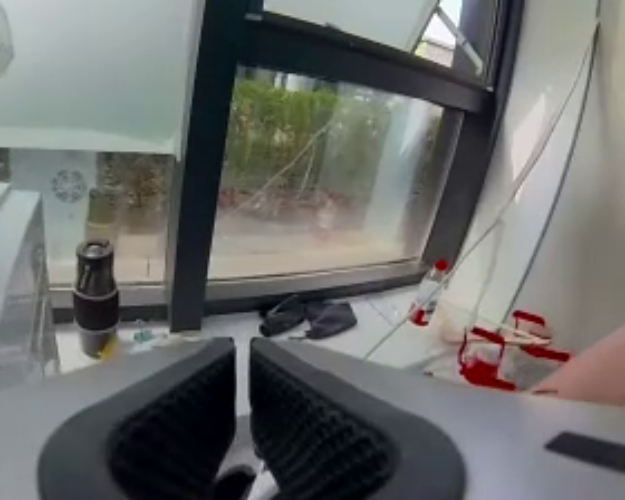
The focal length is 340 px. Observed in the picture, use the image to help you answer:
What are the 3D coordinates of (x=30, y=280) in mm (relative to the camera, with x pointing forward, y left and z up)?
(191, 195, -31)

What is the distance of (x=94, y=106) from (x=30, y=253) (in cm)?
46.4

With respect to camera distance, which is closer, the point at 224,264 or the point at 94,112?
the point at 94,112

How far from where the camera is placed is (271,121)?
76.7 centimetres

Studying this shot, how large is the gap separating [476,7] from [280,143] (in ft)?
2.812

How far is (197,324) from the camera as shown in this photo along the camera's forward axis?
784mm

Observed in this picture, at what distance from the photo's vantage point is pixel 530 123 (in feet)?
3.104

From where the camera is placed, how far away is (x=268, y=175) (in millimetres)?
843

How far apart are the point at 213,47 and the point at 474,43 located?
3.058 ft

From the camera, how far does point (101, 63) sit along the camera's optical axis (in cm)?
47.5

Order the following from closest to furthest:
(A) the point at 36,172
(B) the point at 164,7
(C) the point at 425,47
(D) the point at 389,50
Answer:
(B) the point at 164,7, (A) the point at 36,172, (D) the point at 389,50, (C) the point at 425,47

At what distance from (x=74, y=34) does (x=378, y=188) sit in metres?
0.933

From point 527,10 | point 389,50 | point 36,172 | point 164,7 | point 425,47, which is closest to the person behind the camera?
point 164,7

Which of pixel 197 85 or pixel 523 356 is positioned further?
pixel 523 356

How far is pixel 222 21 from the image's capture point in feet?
1.584

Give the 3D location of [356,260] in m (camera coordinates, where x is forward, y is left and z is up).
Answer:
(1.162, -0.146, -0.035)

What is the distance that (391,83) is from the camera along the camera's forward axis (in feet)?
2.563

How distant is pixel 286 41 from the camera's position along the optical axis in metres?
0.586

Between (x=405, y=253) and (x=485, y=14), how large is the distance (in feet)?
2.893

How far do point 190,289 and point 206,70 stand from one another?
1.531 feet

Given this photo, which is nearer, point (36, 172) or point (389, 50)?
point (36, 172)

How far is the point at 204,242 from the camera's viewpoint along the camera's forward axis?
0.683 metres

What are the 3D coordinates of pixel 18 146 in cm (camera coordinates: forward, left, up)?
(47.4, 56.2, 17.7)
